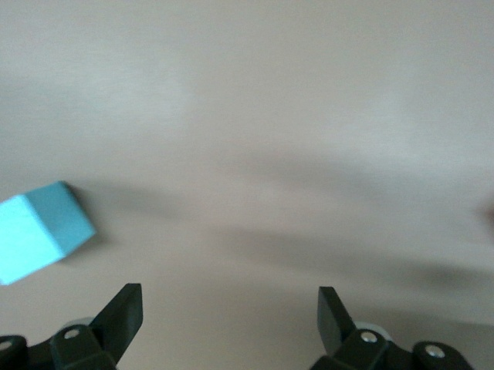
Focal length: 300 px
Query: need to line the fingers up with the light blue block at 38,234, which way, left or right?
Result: Left
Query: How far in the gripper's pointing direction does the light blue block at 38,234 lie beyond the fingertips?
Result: 81 millimetres
